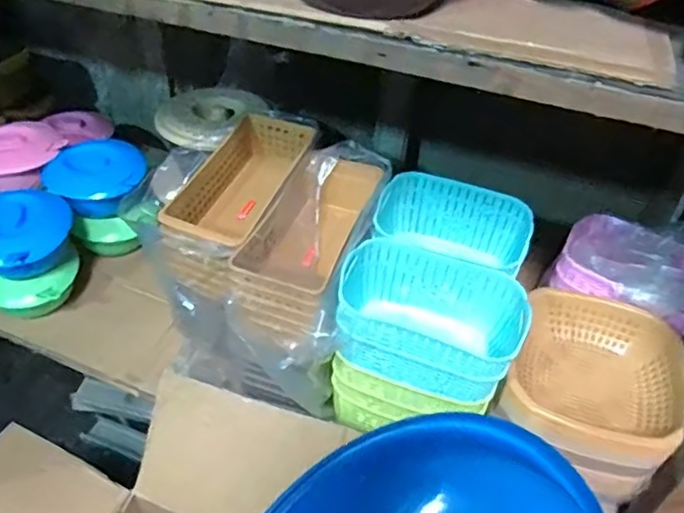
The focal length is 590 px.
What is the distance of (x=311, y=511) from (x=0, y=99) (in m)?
1.293

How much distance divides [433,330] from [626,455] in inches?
11.78

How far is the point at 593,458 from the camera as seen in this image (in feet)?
2.522

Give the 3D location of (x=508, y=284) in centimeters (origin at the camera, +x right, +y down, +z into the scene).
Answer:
(23.2, 3.8, 82.9)

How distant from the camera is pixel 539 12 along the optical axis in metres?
0.711

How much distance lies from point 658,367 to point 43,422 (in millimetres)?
1382

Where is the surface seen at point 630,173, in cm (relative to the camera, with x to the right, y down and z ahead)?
(56.2, -16.1, 116.8)

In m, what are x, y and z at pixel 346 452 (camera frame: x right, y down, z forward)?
(0.003, 0.132, 0.398)

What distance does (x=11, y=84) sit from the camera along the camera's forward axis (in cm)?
131.7

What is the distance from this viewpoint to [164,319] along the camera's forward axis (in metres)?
1.087

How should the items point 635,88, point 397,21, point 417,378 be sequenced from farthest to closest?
point 417,378, point 397,21, point 635,88

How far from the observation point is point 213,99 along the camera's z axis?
1.144 meters

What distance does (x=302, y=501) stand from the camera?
384 millimetres

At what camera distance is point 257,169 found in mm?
1016

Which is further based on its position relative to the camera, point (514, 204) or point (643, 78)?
point (514, 204)

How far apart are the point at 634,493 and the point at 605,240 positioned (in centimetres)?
39.8

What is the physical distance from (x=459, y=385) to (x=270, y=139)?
51.5 centimetres

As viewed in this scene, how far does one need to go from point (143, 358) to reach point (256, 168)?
0.395 meters

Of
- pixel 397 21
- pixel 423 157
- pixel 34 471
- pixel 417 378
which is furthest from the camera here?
pixel 423 157

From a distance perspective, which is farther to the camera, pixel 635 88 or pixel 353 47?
pixel 353 47

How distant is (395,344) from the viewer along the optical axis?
0.760 m

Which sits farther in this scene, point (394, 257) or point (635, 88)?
point (394, 257)

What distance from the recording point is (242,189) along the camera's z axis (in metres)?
0.996
